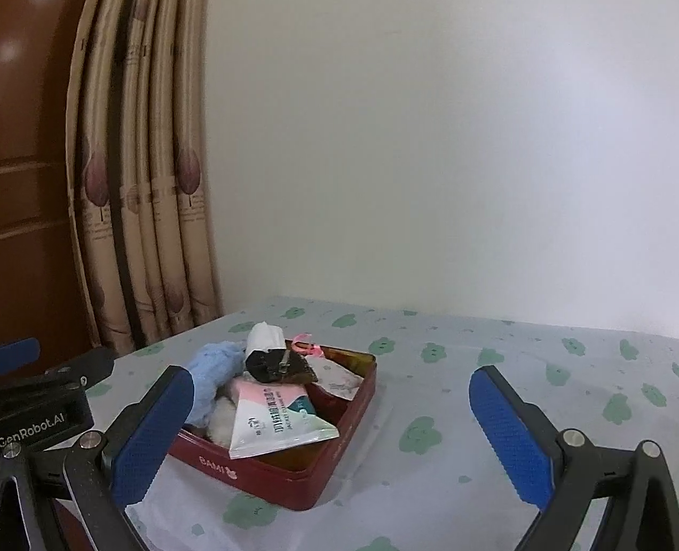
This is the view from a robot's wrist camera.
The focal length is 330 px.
What's farther from the viewpoint: the wipes packet at pixel x=275, y=423 or the white cloth at pixel x=262, y=336?
white cloth
Give the range difference of the dark pouch at pixel x=279, y=366 relative to the spot at pixel x=196, y=436. [meters] Digits only.
0.062
How far off is the spot at pixel x=362, y=400 from whoever took this picture, in meters? Digits only.
0.361
How far from the camera would you say the spot at pixel x=351, y=288 is, in meters? Digits only.
0.773
Which object has the greater depth, the spot at pixel x=291, y=69 or the spot at pixel x=344, y=25?
spot at pixel x=291, y=69
Could you estimate how far the spot at pixel x=166, y=172 is from the camera, in meters? Digits only.
0.810
Please report the distance between the lens and the spot at pixel x=249, y=361. [meters] Digits only.
0.327
